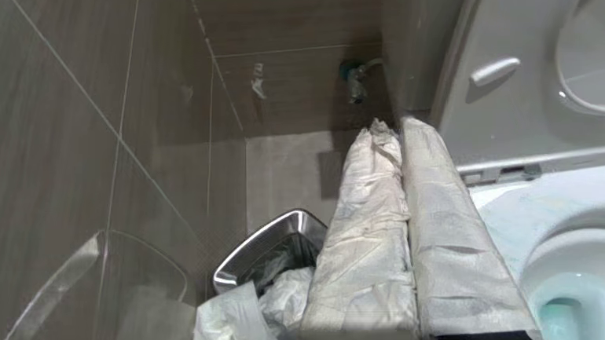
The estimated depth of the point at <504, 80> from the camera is 434 mm.
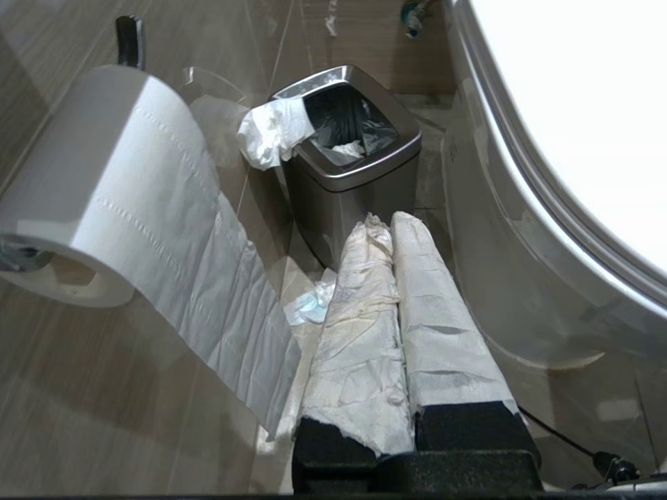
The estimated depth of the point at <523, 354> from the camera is 686 mm.
